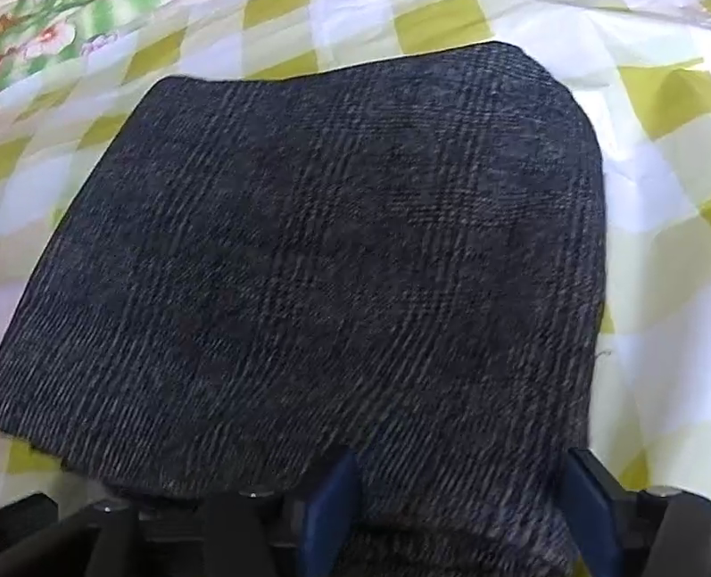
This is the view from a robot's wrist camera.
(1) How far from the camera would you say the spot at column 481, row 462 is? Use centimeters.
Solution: 15.7cm.
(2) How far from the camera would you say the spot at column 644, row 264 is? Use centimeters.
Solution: 24.0cm.
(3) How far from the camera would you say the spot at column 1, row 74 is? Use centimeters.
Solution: 58.3cm.
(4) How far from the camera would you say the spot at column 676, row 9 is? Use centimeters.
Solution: 38.1cm.
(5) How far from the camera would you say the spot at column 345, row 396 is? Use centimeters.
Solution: 19.7cm.
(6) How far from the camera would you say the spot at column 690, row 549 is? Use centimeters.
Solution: 7.0cm.
